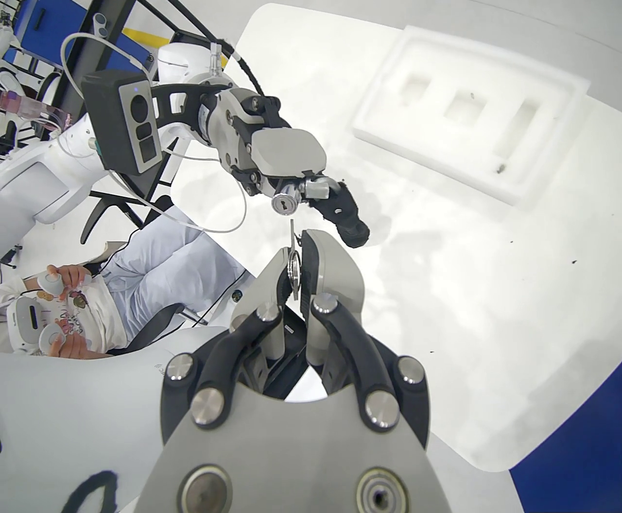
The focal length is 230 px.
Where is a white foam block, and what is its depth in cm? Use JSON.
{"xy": [482, 114], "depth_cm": 35.4}
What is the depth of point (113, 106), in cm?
14.9
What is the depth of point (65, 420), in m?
0.227
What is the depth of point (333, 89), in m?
0.491
